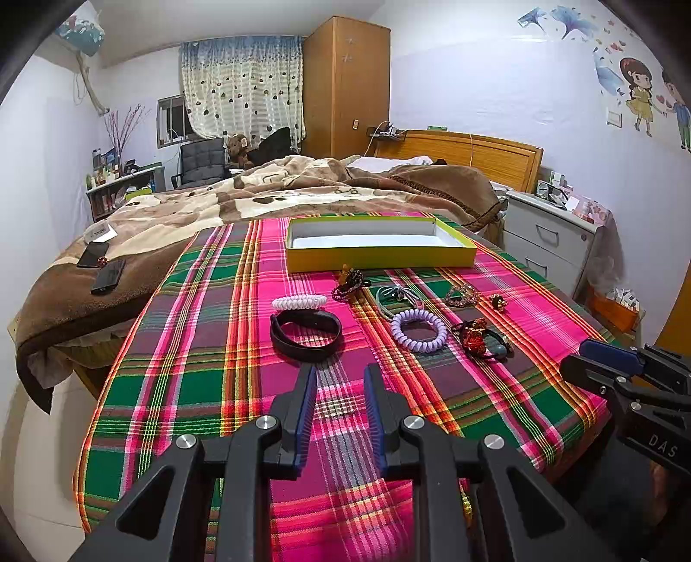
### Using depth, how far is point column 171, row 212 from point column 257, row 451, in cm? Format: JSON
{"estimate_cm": 109.7}

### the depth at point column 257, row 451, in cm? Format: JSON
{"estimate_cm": 6.4}

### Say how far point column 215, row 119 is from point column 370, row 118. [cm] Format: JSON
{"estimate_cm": 150.5}

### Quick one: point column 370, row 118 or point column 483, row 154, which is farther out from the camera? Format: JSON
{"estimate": "point column 370, row 118"}

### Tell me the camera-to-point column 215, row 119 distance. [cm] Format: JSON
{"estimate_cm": 192.7}

